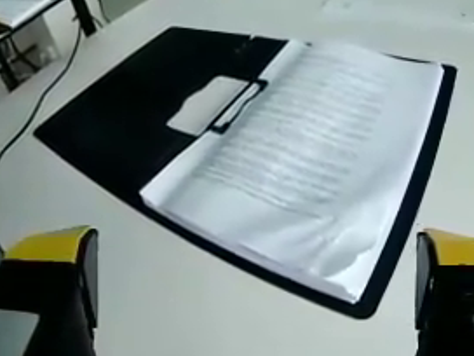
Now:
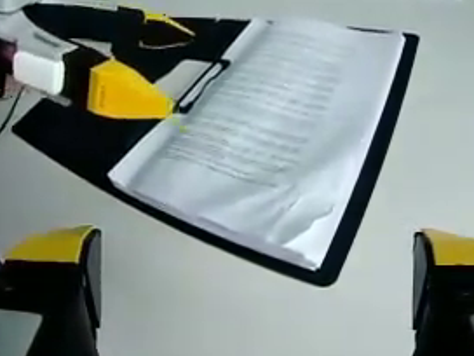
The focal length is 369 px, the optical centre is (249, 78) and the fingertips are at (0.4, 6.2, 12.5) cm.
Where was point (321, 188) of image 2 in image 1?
[363, 222]
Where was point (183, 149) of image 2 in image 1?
[221, 171]
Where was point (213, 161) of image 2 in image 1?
[252, 186]
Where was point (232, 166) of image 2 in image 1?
[272, 193]
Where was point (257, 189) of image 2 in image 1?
[298, 219]
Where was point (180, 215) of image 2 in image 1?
[217, 241]
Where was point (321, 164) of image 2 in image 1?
[363, 197]
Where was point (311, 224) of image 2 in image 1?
[354, 259]
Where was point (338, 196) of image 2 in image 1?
[380, 230]
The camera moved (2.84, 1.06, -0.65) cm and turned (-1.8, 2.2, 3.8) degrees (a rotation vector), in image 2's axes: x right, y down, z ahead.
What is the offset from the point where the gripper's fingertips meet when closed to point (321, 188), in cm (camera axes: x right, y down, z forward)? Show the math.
Match in image 1: (363, 222)
Lens distortion: too large to triangulate
Depth ≈ 26.7 cm
Right of the camera ≈ 5.4 cm
Down from the camera ≈ 8.4 cm
Offset = (right, down, depth) - fingertips = (5.4, 8.4, 26.7) - (0.4, 6.2, 12.5) = (5.0, 2.2, 14.2) cm
Between the fingers? no
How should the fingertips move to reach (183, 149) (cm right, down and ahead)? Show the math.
Match in image 1: (221, 171)
Lens distortion: small
Corrected for the turn = (221, 171) rotated by (1.8, -2.2, -3.8) degrees = (213, 161)
Disparity in x = 213 - 183 = 30 px
Pixels from centre = 213 - 249 = -36 px
Depth = (focal length · move right - pixels from centre · move ahead) / disparity = (369 · 2.84 - (-36) · (-0.65)) / 30 = (1047.96 - 23.4) / 30 = 1024.56 / 30 = 34.2 cm
Right of the camera ≈ -6.2 cm
Down from the camera ≈ 6.8 cm
Offset = (right, down, depth) - fingertips = (-6.2, 6.8, 34.2) - (0.4, 6.2, 12.5) = (-6.6, 0.6, 21.7) cm
Between the fingers? no
